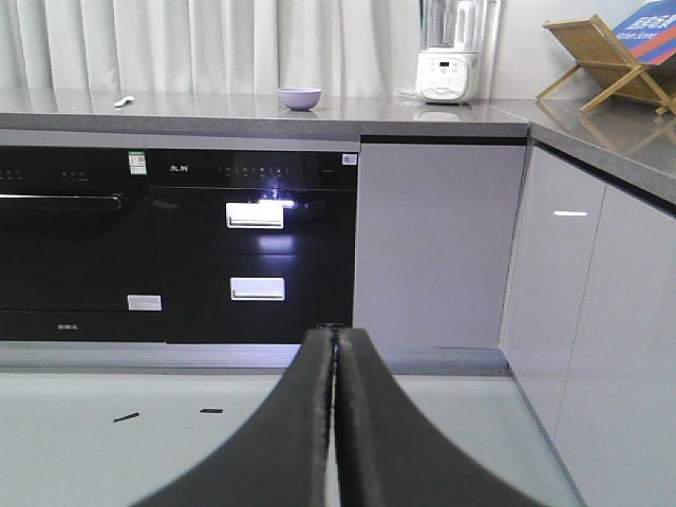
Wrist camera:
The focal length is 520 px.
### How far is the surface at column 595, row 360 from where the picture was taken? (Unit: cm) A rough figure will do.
The distance between the lens and the surface at column 595, row 360 is 106 cm.

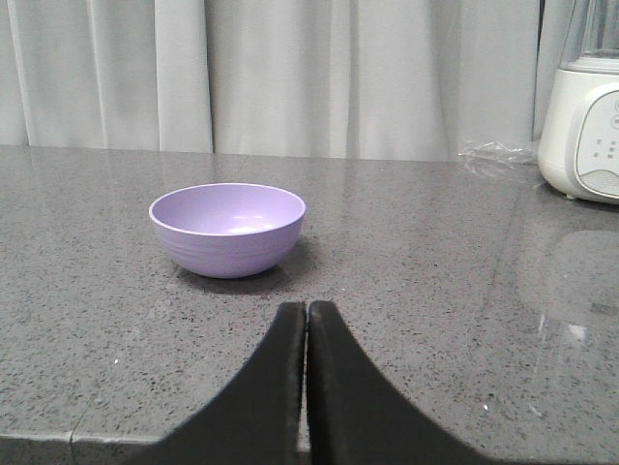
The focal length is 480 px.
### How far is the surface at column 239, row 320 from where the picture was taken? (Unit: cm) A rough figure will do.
The distance between the lens and the surface at column 239, row 320 is 36 cm.

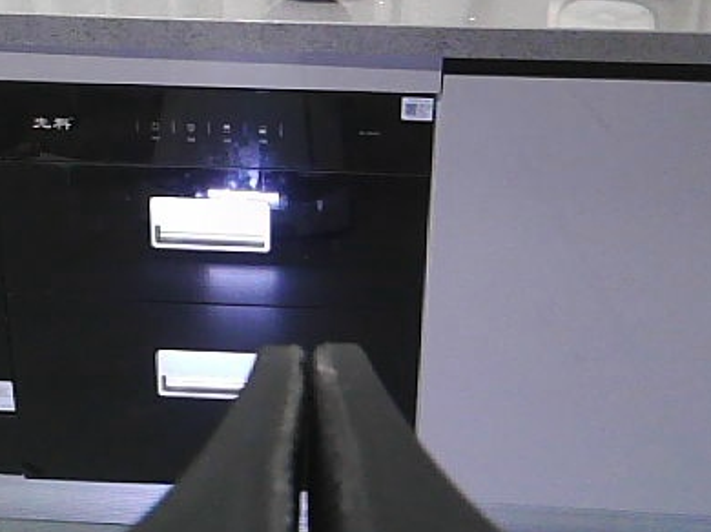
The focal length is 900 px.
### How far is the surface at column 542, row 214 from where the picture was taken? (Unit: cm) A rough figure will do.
The distance between the lens and the surface at column 542, row 214 is 119 cm.

